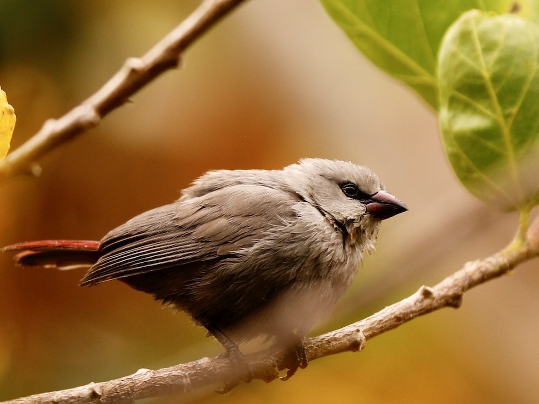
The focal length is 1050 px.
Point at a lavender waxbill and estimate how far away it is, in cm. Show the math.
Position in the image: (244, 248)
Edge pixels: (21, 265), (404, 208)
Size in the image = sqrt((404 - 21)^2 + (265 - 208)^2) = 387 px
Physical size ≈ 8.8 cm
Depth = focal length * physical size / size in the image = 1050 * 8.8 / 387 = 23.9 cm
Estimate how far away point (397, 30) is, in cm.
19.3
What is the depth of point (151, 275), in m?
0.24
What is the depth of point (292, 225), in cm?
24.0
